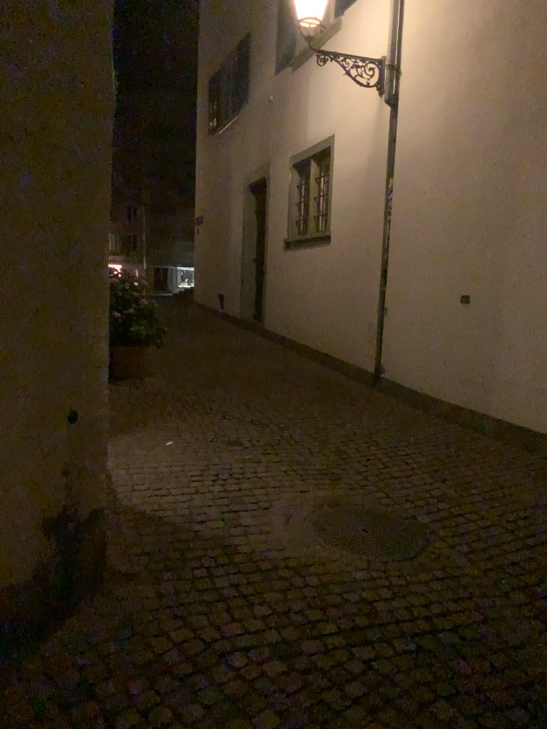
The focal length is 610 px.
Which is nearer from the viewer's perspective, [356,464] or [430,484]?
[430,484]

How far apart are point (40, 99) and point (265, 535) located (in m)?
2.49

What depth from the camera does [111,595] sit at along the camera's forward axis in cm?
278

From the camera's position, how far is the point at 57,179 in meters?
2.39

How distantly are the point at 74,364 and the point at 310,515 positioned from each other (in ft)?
6.38

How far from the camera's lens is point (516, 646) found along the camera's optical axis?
2629 millimetres

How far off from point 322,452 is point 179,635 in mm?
2595

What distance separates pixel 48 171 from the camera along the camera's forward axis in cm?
236

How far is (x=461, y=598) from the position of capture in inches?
117

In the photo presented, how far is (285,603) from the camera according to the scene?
9.23 ft

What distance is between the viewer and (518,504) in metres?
4.02

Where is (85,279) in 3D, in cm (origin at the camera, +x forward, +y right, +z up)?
(252, -78, 32)

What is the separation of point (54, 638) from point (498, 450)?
3.72 meters

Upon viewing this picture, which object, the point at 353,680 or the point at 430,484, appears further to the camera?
the point at 430,484

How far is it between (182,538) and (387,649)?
1313 millimetres

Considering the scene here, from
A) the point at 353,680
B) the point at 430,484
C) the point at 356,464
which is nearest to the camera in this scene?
the point at 353,680

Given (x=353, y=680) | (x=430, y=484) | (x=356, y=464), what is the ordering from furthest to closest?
(x=356, y=464) → (x=430, y=484) → (x=353, y=680)

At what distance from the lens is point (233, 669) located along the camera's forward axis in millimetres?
2338

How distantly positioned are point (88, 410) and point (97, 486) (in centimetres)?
43

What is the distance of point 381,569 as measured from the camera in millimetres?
3219

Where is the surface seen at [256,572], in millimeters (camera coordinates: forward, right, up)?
(3084, -81, -1098)

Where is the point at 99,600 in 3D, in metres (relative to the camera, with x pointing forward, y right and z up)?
(2.73, -0.78, -1.10)
